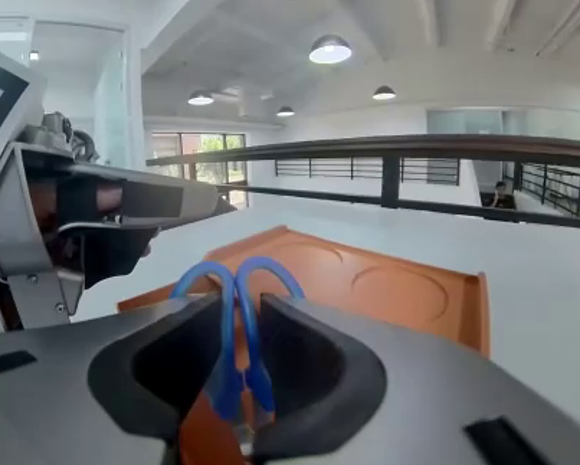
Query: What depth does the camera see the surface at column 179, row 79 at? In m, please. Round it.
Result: 3.9 m
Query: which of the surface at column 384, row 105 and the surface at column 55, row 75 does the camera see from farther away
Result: the surface at column 384, row 105
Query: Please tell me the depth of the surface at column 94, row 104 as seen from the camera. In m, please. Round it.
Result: 1.3 m
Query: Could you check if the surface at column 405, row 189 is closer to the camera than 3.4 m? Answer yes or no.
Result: no
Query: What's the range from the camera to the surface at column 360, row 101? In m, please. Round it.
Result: 5.6 m
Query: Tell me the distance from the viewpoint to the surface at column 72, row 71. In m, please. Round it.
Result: 1.0 m
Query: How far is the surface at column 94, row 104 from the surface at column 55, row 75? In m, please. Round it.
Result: 0.5 m
